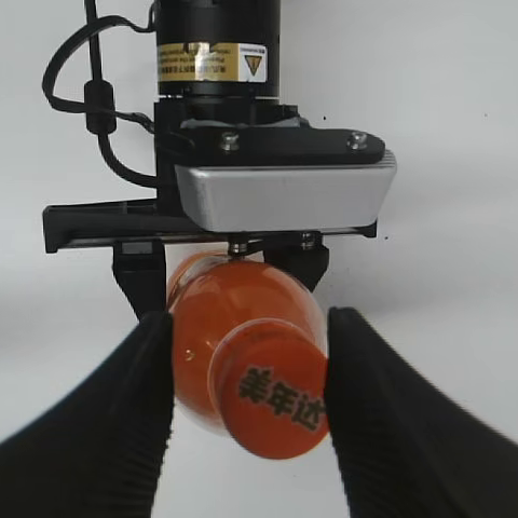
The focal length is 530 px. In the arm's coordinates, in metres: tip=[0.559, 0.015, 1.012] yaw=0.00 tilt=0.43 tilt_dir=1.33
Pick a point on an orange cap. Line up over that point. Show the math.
Orange cap: pixel (268, 369)
Spot straight below the gripper: (251, 347)
Gap right in the image ≈ 0.004 m
Gap up in the image ≈ -0.005 m
Image right, in the arm's axes = (cos(yaw), sin(yaw)) = (cos(0.00), sin(0.00)) = (1.000, 0.000)
Image up, in the arm's axes = (-sin(yaw), cos(yaw)) = (0.000, 1.000)
Move = gap right × image right + gap up × image up = 0.004 × (1.000, 0.000) + (-0.005) × (0.000, 1.000) = (0.004, -0.005) m
Target = tip + move = (0.559, 0.015) + (0.004, -0.005) = (0.563, 0.010) m
Distance to move = √(0.004² + (-0.005)²) = 0.006 m
Lined up to begin with (within 0.02 m)? 0.006 < 0.02, so yes
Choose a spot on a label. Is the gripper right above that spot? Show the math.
Label: pixel (183, 62)
Spot straight below the gripper: (251, 347)
Gap right in the image ≈ -0.015 m
Gap up in the image ≈ 0.099 m
Image right, in the arm's axes = (cos(yaw), sin(yaw)) = (cos(0.00), sin(0.00)) = (1.000, 0.000)
Image up, in the arm's axes = (-sin(yaw), cos(yaw)) = (0.000, 1.000)
Move = gap right × image right + gap up × image up = -0.015 × (1.000, 0.000) + 0.099 × (0.000, 1.000) = (-0.015, 0.099) m
Target = tip + move = (0.559, 0.015) + (-0.015, 0.099) = (0.544, 0.114) m
Distance to move = √((-0.015)² + 0.099²) = 0.100 m
Lined up (within 0.02 m)? 0.100 ≥ 0.02, so no
